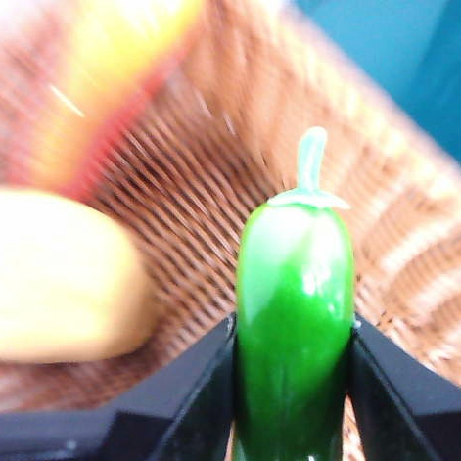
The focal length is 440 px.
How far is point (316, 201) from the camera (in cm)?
10.8
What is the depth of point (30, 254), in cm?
15.7
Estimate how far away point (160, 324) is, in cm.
20.5
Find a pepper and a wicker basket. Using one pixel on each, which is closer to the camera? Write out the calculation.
Pepper: at (296, 258), depth ≈ 9.9 cm
Wicker basket: at (445, 286), depth ≈ 17.7 cm
Comparison: 9.9 < 17.7
Closer to the camera: pepper
